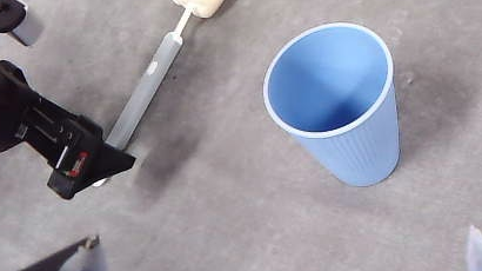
Looking down the gripper's axis, how far ahead of the tips is the whole cup brush @ [172, 44]? The whole cup brush @ [172, 44] is 0.411 metres ahead.
Before grasping the whole cup brush @ [172, 44], should you move the gripper right? Yes or no? No
